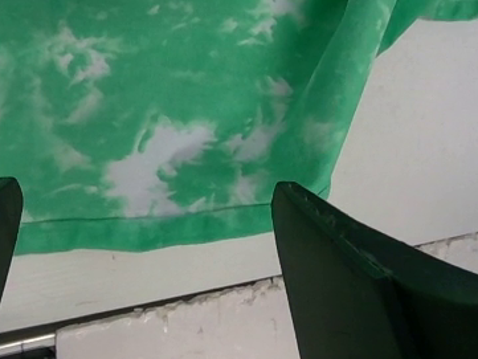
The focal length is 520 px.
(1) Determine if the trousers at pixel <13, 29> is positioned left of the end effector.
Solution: yes
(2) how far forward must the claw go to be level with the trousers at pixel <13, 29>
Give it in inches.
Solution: Approximately 4.7 in.
